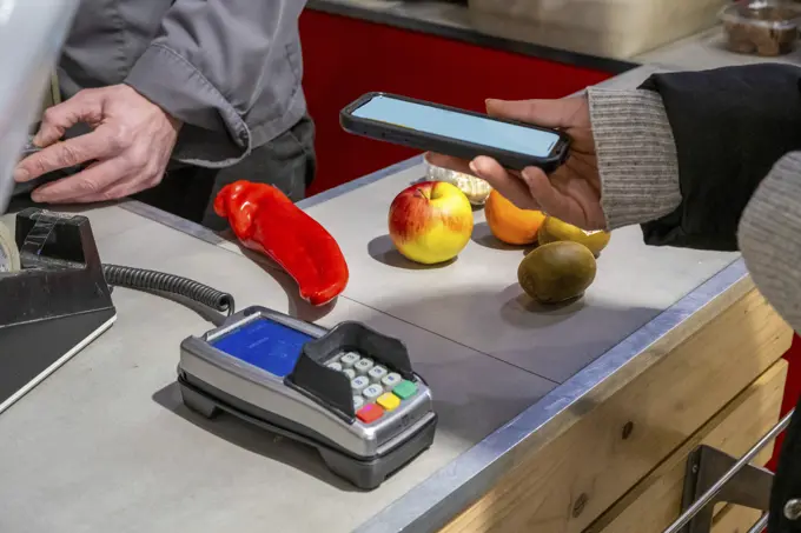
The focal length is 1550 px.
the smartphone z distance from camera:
1108 millimetres
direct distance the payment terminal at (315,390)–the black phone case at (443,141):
222 millimetres
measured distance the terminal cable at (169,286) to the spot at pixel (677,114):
392 millimetres
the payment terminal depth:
970 millimetres
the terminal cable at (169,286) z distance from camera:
1152 millimetres
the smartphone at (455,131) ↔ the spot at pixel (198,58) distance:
332 millimetres
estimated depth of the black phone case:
1092 millimetres
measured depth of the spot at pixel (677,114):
1051 millimetres
